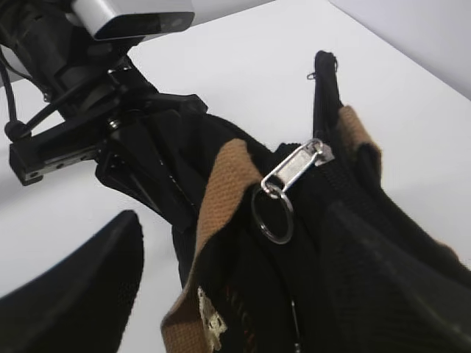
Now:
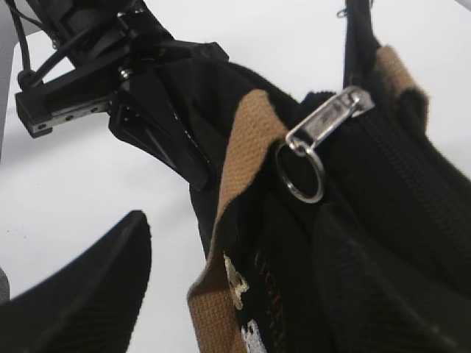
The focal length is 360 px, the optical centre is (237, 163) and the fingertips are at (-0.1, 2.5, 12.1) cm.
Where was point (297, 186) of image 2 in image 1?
[269, 228]
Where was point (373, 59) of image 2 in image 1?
[336, 116]
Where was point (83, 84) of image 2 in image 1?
[74, 134]
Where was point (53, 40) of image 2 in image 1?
[44, 94]
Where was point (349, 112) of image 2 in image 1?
[313, 161]
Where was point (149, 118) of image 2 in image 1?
[137, 164]
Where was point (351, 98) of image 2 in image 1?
[315, 148]
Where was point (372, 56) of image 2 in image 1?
[335, 114]
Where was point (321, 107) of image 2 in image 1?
[290, 156]
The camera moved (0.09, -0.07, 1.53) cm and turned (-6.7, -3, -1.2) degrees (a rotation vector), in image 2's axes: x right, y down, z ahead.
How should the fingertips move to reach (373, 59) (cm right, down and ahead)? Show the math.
Same point in image 1: (336, 116)
Lens distortion: small, but the parallax is too slight for a reliable depth
Depth ~ 13.2 cm
Right of the camera = (x - centre x) * depth / focal length = (373 - 237) * 13.2 / 360 = 5.0 cm
Down from the camera = (y - centre y) * depth / focal length = (59 - 163) * 13.2 / 360 = -3.8 cm
Offset = (right, down, depth) - fingertips = (5.0, -3.8, 13.2) - (-0.1, 2.5, 12.1) = (5.1, -6.3, 1.1) cm
Between the fingers? no
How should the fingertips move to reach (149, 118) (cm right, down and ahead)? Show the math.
Same point in image 1: (137, 164)
Lens distortion: small
Corrected for the turn = (137, 164) rotated by (6.7, 3, 1.2) degrees = (157, 120)
Disparity in x = 157 - 149 = 8 px, too small to triangulate
Depth ~ 19.1 cm
Right of the camera = (x - centre x) * depth / focal length = (149 - 237) * 19.1 / 360 = -4.7 cm
Down from the camera = (y - centre y) * depth / focal length = (118 - 163) * 19.1 / 360 = -2.4 cm
Offset = (right, down, depth) - fingertips = (-4.7, -2.4, 19.1) - (-0.1, 2.5, 12.1) = (-4.6, -4.9, 7.0) cm
Between the fingers? no
